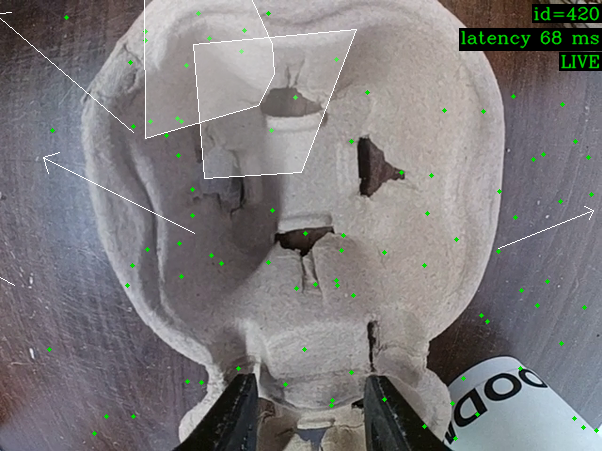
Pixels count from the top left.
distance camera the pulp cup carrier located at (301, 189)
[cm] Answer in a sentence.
Its depth is about 11.3 cm.
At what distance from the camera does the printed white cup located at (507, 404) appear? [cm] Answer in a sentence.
It's about 11.0 cm away.
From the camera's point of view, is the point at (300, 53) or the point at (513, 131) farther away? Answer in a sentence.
It would be the point at (513, 131).
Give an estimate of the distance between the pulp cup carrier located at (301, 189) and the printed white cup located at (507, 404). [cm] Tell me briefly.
Approximately 13.4 cm.
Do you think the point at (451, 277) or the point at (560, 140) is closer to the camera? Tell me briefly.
Looks like the point at (451, 277).
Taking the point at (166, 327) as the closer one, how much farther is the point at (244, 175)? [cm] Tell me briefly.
Roughly 3.0 cm farther from the camera.
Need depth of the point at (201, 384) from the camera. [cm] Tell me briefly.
14.4 cm.
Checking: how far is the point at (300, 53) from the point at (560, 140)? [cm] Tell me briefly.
approx 12.7 cm
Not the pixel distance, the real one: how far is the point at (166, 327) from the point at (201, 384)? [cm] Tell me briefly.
Roughly 8.3 cm.
